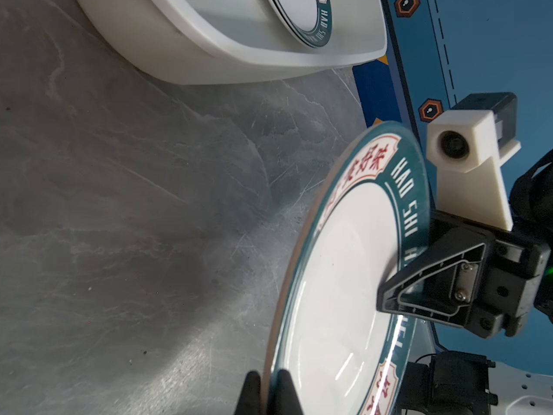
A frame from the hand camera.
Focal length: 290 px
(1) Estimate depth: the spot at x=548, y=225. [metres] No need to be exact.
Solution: 0.23 metres
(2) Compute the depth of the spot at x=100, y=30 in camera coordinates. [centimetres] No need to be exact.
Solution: 20 centimetres
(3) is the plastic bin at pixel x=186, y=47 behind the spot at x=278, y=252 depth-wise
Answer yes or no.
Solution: no
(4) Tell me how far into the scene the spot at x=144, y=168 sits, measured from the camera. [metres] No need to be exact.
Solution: 0.21 metres
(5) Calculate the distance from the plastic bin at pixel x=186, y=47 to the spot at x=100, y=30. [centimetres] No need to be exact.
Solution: 7 centimetres
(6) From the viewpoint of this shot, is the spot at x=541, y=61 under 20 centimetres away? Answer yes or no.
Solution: no
